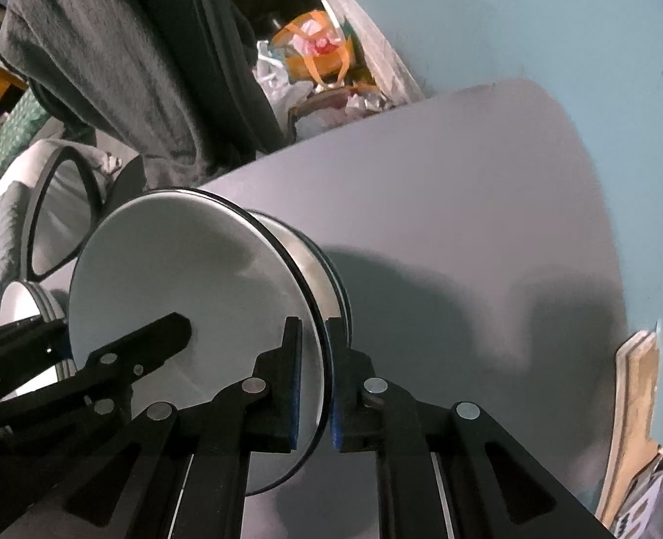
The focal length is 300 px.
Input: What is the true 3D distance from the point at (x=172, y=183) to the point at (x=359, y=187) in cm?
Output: 38.5
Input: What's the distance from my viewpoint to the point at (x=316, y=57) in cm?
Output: 60.1
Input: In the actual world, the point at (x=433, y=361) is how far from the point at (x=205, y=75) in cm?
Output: 32.9
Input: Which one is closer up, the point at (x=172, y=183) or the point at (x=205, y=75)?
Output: point at (x=205, y=75)
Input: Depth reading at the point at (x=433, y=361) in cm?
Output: 19.9
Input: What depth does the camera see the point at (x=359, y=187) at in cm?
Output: 20.7
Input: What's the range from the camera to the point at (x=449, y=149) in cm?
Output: 19.8
